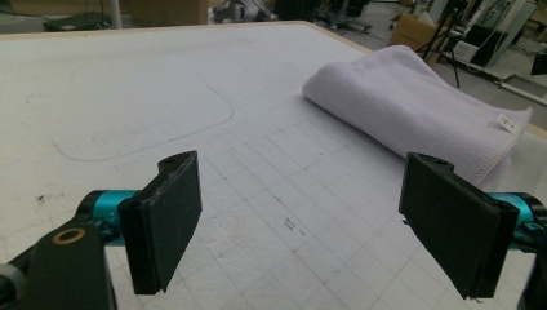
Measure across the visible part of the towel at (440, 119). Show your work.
True size ≈ 17.0 cm
Endpoints: (329, 64), (508, 153)
Size in the image = sqrt((508 - 329)^2 + (153 - 64)^2) = 200 px
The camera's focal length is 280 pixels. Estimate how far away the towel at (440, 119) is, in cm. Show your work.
Distance from the camera = focal length * true size / size in the image = 280 * 17.0 / 200 = 23.8 cm
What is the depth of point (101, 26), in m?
1.903
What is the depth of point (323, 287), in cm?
15.2
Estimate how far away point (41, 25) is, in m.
1.838
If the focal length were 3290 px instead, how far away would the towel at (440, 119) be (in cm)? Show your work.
Distance from the camera = focal length * true size / size in the image = 3290 * 17.0 / 200 = 279.6 cm
